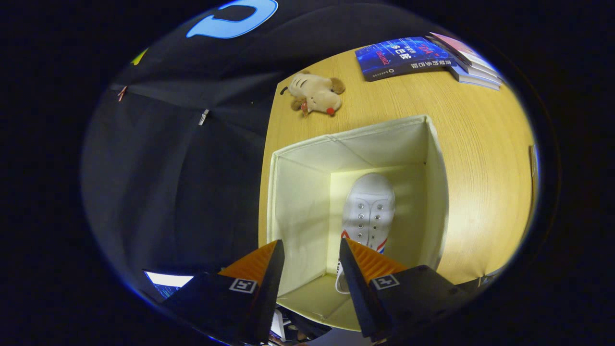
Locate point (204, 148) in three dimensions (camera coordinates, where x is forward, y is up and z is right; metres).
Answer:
(0.709, 0.196, -0.594)

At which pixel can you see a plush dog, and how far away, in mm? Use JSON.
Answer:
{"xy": [314, 93], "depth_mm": 344}

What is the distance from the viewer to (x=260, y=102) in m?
0.800

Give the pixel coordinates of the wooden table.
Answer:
[480,158]

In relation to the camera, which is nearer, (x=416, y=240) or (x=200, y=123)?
(x=416, y=240)

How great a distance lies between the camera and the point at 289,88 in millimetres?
442

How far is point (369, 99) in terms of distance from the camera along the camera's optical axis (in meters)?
0.313

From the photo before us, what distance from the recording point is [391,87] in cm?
27.7

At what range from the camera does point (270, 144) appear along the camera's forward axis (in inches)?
20.63

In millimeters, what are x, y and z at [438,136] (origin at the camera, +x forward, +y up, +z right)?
(212, 90, 234)

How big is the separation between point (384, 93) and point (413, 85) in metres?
0.082

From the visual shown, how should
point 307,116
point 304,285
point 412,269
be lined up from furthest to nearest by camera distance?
point 307,116, point 304,285, point 412,269

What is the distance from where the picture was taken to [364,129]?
0.138m

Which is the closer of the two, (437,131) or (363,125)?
(437,131)

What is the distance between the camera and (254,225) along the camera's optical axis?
2.779 feet

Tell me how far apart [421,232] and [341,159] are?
0.198 m

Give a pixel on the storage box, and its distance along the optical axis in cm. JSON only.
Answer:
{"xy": [307, 192], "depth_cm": 27.0}

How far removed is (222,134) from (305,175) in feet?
2.583

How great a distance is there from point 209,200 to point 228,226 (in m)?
0.194

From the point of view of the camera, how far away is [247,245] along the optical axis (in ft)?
2.591
